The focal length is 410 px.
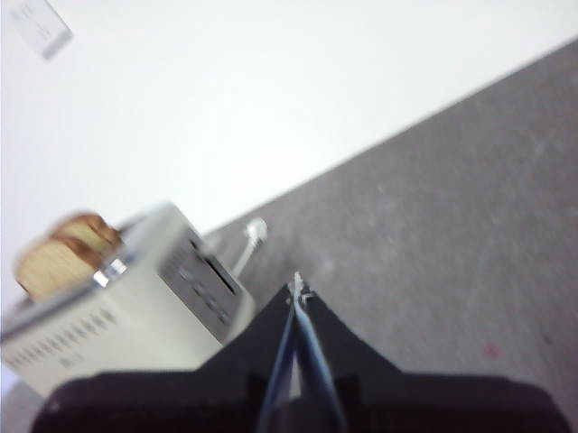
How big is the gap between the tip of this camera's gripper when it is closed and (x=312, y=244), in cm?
47.4

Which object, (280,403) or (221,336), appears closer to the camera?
(280,403)

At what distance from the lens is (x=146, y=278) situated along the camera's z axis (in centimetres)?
38.4

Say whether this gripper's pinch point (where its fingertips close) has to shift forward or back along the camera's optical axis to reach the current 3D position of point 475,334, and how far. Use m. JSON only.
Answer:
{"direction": "forward", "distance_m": 0.188}

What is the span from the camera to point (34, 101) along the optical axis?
2.861 feet

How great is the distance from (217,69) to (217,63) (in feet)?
0.038

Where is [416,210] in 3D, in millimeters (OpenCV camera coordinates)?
(153, -6, 518)

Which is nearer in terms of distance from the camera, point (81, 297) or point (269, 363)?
point (269, 363)

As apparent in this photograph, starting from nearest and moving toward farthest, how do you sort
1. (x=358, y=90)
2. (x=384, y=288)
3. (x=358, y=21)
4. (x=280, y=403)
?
(x=280, y=403), (x=384, y=288), (x=358, y=21), (x=358, y=90)

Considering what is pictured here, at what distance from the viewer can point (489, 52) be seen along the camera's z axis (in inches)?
27.19

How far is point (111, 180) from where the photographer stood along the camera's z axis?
0.945 m

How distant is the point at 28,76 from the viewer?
2.770ft

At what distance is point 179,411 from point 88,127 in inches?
37.85

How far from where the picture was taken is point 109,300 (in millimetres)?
374

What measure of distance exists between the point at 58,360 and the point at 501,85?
74.8 centimetres

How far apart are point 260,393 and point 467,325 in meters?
0.306

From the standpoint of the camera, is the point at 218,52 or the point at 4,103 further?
the point at 4,103

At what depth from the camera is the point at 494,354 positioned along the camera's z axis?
0.979 feet

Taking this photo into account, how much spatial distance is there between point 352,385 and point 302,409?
0.063 m

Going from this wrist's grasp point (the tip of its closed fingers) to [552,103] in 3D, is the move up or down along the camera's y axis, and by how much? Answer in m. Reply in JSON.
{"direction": "up", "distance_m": 0.176}

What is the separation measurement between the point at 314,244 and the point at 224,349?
20.45 inches

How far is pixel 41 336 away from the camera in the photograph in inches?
16.03

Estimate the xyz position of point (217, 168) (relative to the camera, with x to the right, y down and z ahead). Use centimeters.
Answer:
(-17.3, -10.3, 88.7)

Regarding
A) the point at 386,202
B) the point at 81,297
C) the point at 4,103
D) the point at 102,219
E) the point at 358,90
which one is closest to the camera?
the point at 81,297

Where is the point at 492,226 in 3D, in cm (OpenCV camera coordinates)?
(19.8, 1.2, 41.2)

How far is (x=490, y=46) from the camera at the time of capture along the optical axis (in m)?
0.685

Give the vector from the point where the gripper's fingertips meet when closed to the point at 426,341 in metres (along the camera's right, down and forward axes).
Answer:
(0.109, 0.080, 0.209)
